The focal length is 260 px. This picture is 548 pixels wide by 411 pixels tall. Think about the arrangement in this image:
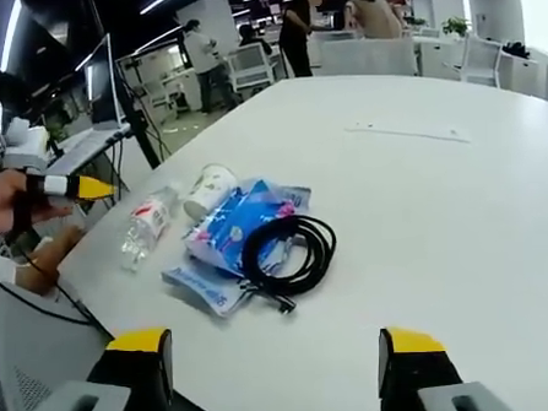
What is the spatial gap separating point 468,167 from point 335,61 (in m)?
0.965

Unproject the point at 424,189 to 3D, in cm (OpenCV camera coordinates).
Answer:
(23.1, -2.6, 35.1)

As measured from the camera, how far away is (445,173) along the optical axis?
1.205 ft

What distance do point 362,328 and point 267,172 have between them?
1.103 ft

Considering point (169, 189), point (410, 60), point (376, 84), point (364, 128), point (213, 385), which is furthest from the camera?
point (410, 60)

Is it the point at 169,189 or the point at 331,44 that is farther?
the point at 331,44

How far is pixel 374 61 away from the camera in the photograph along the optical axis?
3.343ft

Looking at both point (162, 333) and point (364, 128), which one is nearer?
point (162, 333)

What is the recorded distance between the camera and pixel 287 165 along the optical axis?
1.617ft

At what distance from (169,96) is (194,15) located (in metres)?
1.814

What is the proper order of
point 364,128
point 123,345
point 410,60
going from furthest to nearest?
point 410,60 → point 364,128 → point 123,345

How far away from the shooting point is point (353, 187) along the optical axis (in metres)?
0.395

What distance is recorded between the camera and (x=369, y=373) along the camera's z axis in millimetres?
183

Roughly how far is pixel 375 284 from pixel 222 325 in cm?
17.2

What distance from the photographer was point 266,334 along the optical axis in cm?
24.0

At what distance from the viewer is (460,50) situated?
193.3 centimetres

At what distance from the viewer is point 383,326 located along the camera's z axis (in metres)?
0.215

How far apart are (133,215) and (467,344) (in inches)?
18.76

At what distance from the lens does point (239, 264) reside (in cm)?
30.1

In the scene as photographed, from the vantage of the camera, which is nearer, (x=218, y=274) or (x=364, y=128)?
(x=218, y=274)

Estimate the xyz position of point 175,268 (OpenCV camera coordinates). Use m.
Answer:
(-0.127, 0.080, 0.312)

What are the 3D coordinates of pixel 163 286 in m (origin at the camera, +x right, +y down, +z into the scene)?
(-0.151, 0.110, 0.320)

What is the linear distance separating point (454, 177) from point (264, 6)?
3.860 metres
